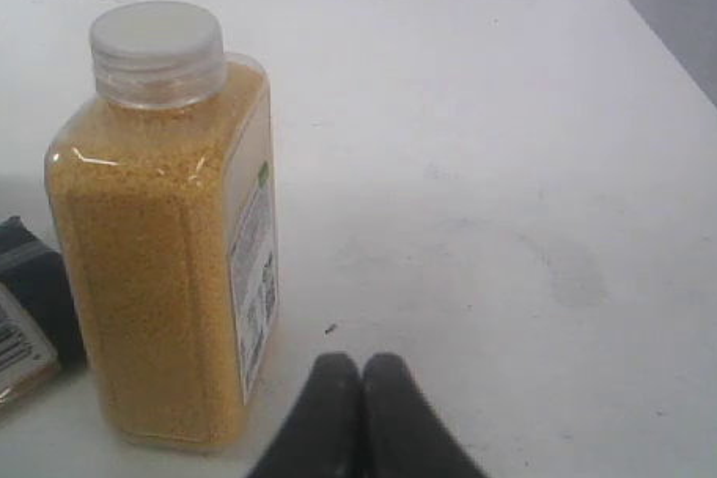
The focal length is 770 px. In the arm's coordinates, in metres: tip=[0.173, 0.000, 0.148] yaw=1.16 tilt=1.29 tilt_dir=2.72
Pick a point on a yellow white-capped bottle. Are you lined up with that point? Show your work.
Yellow white-capped bottle: at (169, 244)
Where the gripper would land if lowered straight down: below the picture
Error right in the picture ~ -0.053 m
Error up in the picture ~ 0.111 m
Picture right, in the arm's axes = (cos(yaw), sin(yaw)) = (cos(1.16), sin(1.16)) = (0.399, 0.917)
Picture up, in the arm's axes = (-sin(yaw), cos(yaw)) = (-0.917, 0.399)
Move = error right * picture right + error up * picture up = -0.053 * (0.399, 0.917) + 0.111 * (-0.917, 0.399) = (-0.123, -0.004) m
Target = tip + move = (0.173, 0.000) + (-0.123, -0.004) = (0.050, -0.004) m
Distance to move = sqrt((-0.123)**2 + (-0.004)**2) = 0.123 m
Lined up (within 0.02 m)? 0.123 >= 0.02, so no
